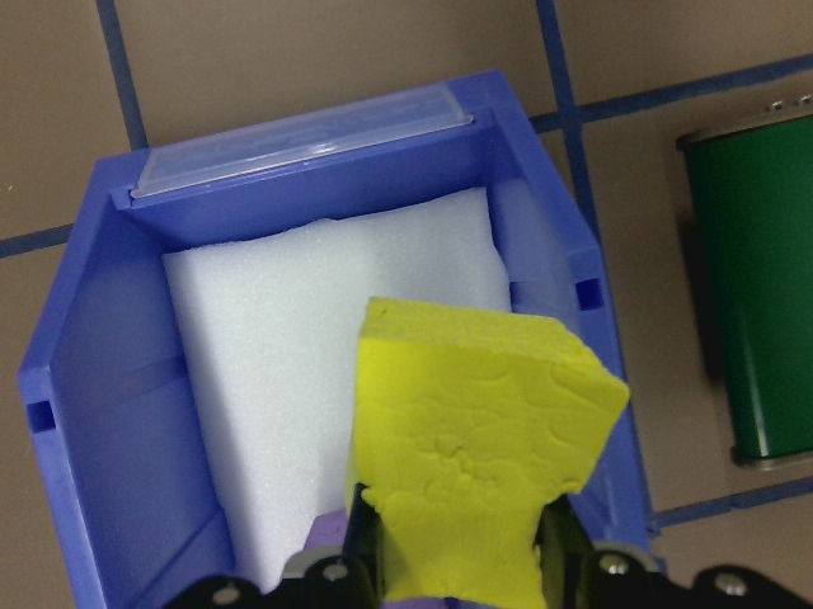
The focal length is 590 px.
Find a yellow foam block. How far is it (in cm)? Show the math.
Position in the image: (473, 454)
Endpoints: (352, 446), (595, 465)
Size in pixels = √((595 - 352)² + (465 - 446)²) = 244 px
Actual size ≈ 5.6 cm
Distance = focal length · actual size / size in pixels = 590 · 5.6 / 244 = 13.5 cm
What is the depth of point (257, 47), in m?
0.327
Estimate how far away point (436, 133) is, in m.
0.268
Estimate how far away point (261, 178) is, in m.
0.270
